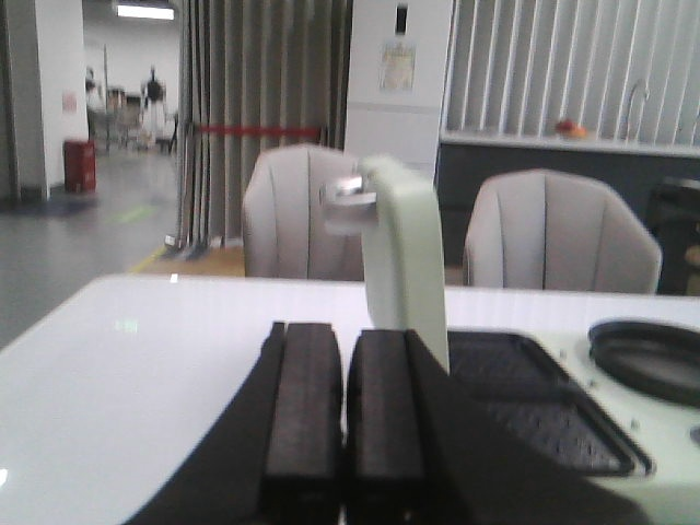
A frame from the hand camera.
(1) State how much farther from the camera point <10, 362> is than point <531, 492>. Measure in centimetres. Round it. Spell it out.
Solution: fifty-two centimetres
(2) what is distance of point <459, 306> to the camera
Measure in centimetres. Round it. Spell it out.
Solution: eighty-four centimetres
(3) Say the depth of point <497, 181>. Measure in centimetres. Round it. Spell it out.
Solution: one hundred forty-one centimetres
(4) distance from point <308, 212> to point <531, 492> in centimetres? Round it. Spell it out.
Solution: one hundred seventy-one centimetres
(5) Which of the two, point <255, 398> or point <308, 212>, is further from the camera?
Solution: point <308, 212>
